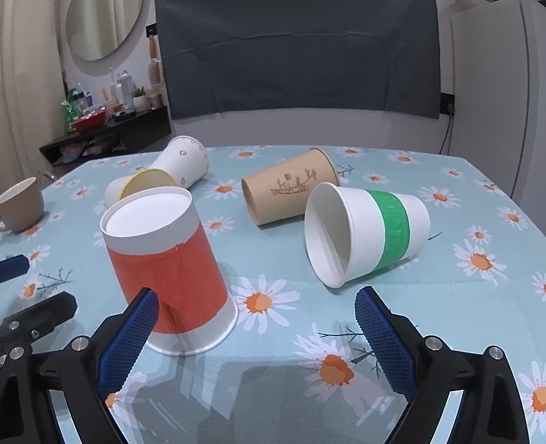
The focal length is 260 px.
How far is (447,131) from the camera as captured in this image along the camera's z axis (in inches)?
33.36

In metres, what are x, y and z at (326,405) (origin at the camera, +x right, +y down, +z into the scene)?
(0.032, 0.102, 0.114)

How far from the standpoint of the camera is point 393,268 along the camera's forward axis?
0.20m

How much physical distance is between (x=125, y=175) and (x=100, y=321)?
0.37 meters

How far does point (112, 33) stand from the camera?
0.82 m

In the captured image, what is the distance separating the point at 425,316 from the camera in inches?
6.19

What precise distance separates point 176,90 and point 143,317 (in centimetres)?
113.3

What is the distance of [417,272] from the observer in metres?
0.20

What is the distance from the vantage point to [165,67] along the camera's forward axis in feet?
2.99

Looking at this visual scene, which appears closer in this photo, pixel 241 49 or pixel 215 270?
pixel 215 270

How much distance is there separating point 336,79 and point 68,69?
1434mm

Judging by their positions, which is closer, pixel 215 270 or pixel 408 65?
pixel 215 270

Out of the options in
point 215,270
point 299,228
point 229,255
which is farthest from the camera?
point 299,228

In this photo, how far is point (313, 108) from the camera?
929 mm

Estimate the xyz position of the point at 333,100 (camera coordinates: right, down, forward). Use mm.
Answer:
(241, -464, 897)

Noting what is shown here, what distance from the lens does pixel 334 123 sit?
0.94 metres

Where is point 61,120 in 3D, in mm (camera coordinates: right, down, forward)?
(-1135, -558, 955)

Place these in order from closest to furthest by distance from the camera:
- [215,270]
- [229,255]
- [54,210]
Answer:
[215,270] < [229,255] < [54,210]

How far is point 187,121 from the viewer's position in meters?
1.04

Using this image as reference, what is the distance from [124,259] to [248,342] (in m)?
0.09

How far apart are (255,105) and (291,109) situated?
0.15m

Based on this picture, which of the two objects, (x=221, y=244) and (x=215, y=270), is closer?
(x=215, y=270)

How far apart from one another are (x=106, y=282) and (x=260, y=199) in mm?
168
